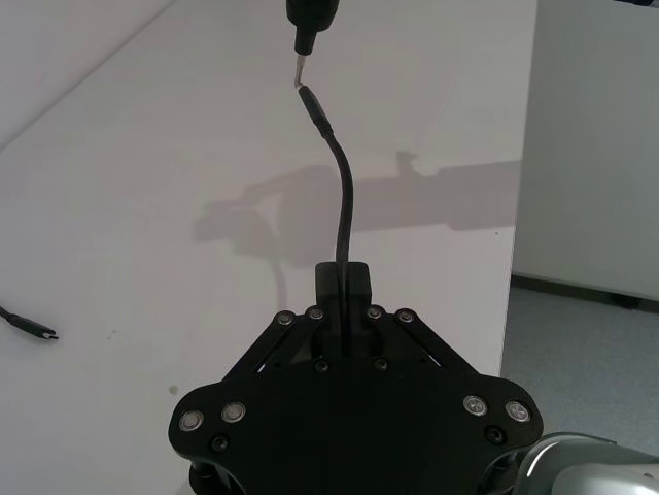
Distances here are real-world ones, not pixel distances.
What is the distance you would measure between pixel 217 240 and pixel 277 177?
3.16 inches

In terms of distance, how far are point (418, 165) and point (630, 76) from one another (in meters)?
0.541

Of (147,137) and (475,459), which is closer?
(475,459)

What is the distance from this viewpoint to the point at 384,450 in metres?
0.100

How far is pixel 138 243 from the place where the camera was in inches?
13.34

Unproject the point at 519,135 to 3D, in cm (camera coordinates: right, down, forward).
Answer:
(15.6, -9.3, 32.9)

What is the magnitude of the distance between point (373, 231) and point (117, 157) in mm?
307

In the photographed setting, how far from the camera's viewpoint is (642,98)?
644 mm

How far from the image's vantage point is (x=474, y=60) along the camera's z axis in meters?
0.415

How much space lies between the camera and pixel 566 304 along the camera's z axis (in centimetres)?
101.5

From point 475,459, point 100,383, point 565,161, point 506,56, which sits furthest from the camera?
point 565,161

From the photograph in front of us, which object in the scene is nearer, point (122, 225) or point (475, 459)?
point (475, 459)

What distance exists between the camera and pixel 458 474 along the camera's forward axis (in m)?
0.094

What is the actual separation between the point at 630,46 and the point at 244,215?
0.650 m

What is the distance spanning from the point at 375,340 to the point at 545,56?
2.321 ft

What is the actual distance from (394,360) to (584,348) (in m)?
1.018

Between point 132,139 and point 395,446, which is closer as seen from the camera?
point 395,446

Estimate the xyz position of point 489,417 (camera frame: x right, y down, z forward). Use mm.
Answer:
(42, 44, 106)

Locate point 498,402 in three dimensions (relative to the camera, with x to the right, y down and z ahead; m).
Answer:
(0.046, 0.042, 0.109)

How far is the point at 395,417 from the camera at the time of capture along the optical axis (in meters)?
0.107

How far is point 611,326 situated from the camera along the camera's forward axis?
0.964 metres

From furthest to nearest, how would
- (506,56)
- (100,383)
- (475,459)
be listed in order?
(506,56) → (100,383) → (475,459)

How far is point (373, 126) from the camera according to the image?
0.376 metres
